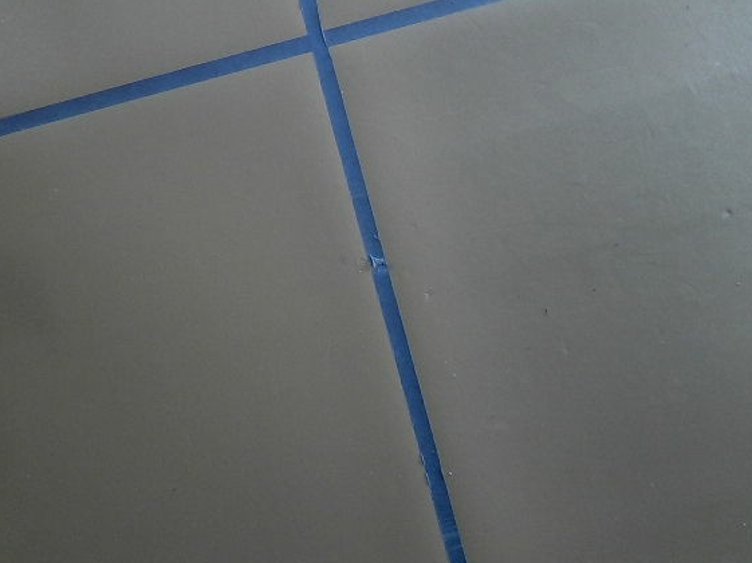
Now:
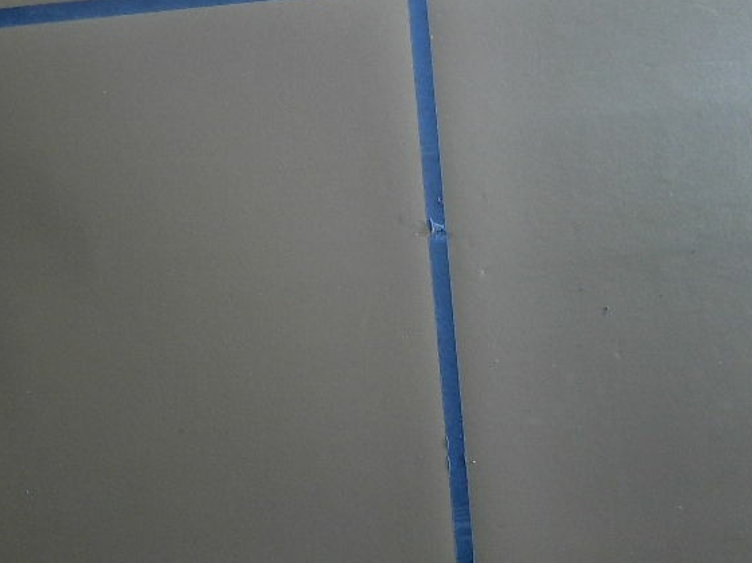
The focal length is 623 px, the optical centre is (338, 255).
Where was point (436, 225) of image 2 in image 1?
[376, 260]
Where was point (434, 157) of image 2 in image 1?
[364, 198]
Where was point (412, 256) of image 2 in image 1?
[359, 292]
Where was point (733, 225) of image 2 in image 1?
[649, 214]
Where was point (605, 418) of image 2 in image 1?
[565, 412]
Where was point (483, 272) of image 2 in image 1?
[427, 296]
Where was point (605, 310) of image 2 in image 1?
[546, 311]
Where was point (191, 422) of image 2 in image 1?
[182, 480]
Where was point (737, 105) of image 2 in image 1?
[631, 105]
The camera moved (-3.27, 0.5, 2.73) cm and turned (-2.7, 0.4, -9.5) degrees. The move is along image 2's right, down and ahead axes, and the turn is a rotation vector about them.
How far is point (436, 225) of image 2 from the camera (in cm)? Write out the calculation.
In image 1: (376, 260)
Lens distortion: small
Without the rotation = (376, 260) rotated by (2.7, -0.4, 9.5) degrees = (373, 237)
Parallax in x = 373 - 436 = -63 px
Pixels from centre = 373 - 338 = 35 px
Depth = (focal length · move right - pixels from centre · move ahead) / parallax = (623 · (-3.27) - 35 · 2.73) / (-63) = (-2037.21 - 95.55) / (-63) = -2132.76 / (-63) = 33.9 cm
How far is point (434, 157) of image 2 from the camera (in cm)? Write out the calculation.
In image 1: (364, 198)
Lens distortion: small
Without the rotation = (364, 198) rotated by (2.7, -0.4, 9.5) degrees = (371, 173)
Parallax in x = 371 - 434 = -63 px
Pixels from centre = 371 - 338 = 33 px
Depth = (focal length · move right - pixels from centre · move ahead) / parallax = (623 · (-3.27) - 33 · 2.73) / (-63) = (-2037.21 - 90.09) / (-63) = -2127.3 / (-63) = 33.8 cm
